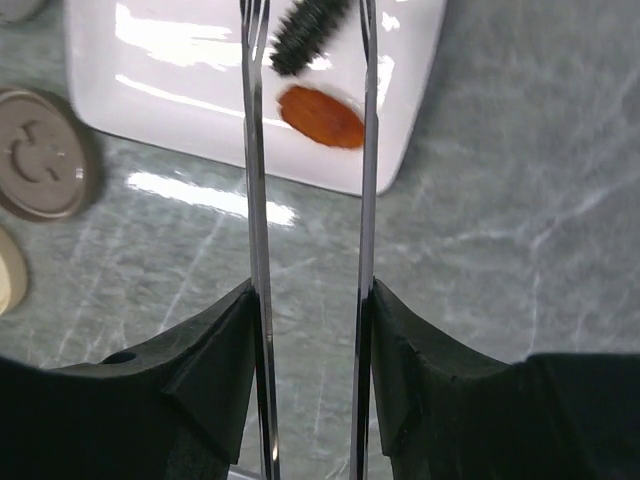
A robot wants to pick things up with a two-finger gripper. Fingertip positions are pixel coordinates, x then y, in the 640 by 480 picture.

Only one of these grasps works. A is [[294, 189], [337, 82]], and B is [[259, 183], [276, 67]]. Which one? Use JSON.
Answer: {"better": "A", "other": "slips"}

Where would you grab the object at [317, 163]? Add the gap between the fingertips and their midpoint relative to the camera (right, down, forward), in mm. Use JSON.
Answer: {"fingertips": [[310, 195], [330, 77]], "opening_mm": 83, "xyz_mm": [-5, -70, 279]}

